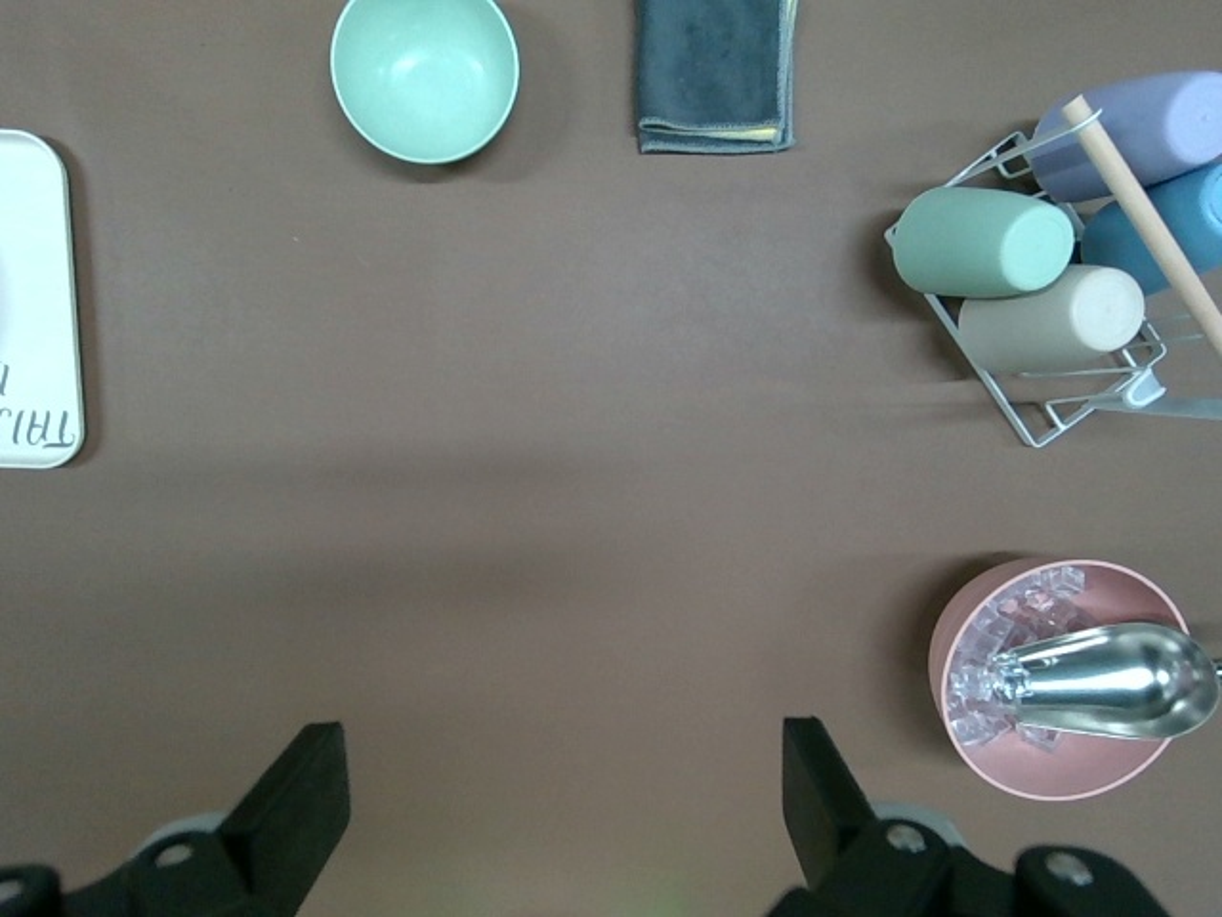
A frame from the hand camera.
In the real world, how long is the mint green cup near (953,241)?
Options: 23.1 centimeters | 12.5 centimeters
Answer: 12.5 centimeters
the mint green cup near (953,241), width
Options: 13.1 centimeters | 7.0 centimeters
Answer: 7.0 centimeters
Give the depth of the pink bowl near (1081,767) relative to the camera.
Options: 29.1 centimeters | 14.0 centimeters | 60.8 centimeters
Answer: 60.8 centimeters
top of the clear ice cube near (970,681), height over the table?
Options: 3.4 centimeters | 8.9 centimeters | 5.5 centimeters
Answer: 5.5 centimeters
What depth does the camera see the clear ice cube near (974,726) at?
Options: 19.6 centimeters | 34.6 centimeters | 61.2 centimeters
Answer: 61.2 centimeters
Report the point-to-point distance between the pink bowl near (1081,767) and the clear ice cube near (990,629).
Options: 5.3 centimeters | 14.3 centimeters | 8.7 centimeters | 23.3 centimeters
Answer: 14.3 centimeters
